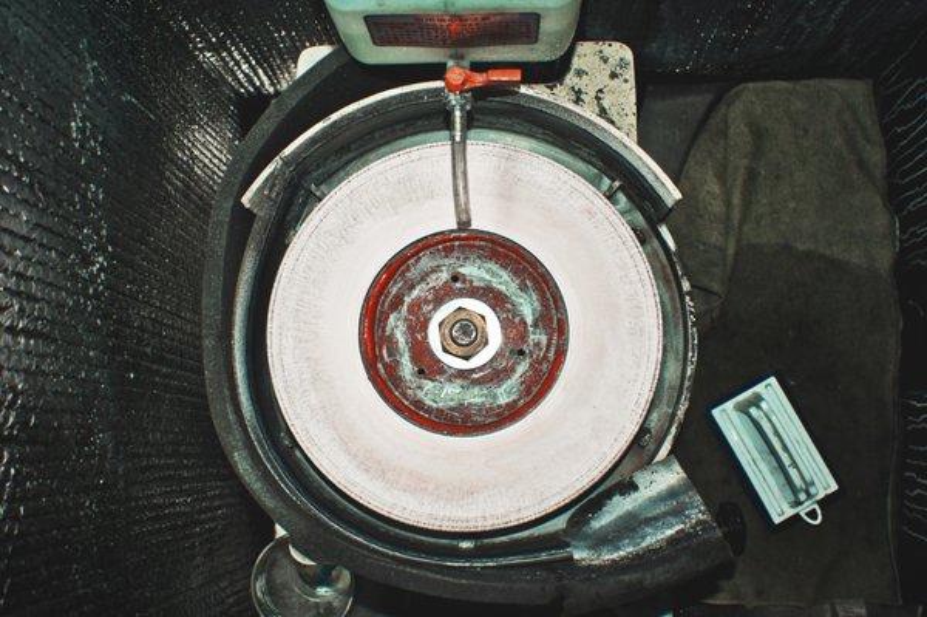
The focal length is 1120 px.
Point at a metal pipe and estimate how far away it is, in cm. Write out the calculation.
Pixel: (459, 158)
Opposite edges: (458, 95), (462, 228)
Span in the image = sqrt((462 - 458)^2 + (228 - 95)^2) = 133 px
Physical span: about 10.5 cm
Distance from the camera = focal length * physical span / span in the image = 1120 * 10.5 / 133 = 88.4 cm
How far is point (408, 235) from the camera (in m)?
0.926
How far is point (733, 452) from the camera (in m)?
1.300
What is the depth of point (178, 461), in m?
0.990
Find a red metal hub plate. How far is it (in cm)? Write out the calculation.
Pixel: (439, 288)
Opposite edges: (363, 359), (564, 306)
Span in the image = sqrt((564 - 363)^2 + (359 - 306)^2) = 208 px
Physical span: about 17.0 cm
Distance from the camera = focal length * physical span / span in the image = 1120 * 17.0 / 208 = 91.5 cm
